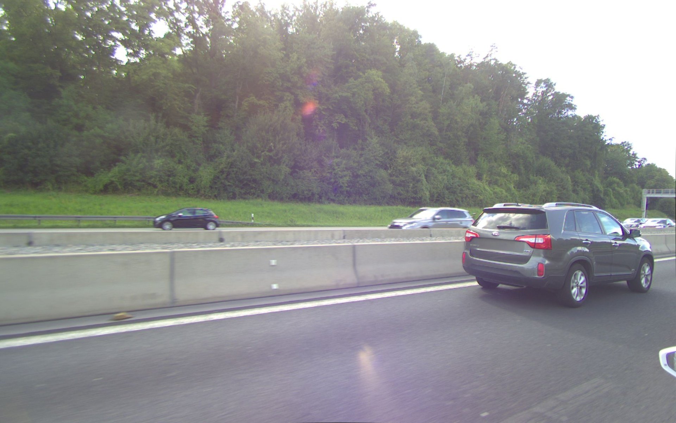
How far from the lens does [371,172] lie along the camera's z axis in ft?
174

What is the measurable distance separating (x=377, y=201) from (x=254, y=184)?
18.9 metres

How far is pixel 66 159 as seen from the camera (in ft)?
110

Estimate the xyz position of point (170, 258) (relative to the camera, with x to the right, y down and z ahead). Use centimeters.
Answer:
(-276, 69, 560)

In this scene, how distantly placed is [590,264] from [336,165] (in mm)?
43894

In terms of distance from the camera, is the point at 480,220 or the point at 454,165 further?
the point at 454,165

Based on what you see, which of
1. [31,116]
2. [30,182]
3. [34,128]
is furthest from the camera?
[31,116]

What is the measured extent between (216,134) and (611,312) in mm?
44628

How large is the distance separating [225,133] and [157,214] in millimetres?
22006

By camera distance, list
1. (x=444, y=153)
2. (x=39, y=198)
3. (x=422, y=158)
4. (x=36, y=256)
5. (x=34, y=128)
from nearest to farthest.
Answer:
(x=36, y=256)
(x=39, y=198)
(x=34, y=128)
(x=422, y=158)
(x=444, y=153)

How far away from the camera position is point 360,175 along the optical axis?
51.3m

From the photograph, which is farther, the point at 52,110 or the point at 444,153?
the point at 444,153

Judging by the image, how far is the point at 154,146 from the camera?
38.6 metres

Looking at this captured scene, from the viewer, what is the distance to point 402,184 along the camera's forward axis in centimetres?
5560

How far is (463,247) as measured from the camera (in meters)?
4.74

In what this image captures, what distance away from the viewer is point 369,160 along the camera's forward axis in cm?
5397

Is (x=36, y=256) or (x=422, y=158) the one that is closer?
(x=36, y=256)

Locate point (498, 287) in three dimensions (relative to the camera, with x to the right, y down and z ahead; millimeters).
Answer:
(2172, 962, 4760)

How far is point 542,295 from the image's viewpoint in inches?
252

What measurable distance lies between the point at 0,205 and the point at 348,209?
30.4 m

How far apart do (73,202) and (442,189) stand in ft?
166

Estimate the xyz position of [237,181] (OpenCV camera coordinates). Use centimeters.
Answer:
(-1241, -384, 4176)

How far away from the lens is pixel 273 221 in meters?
29.8
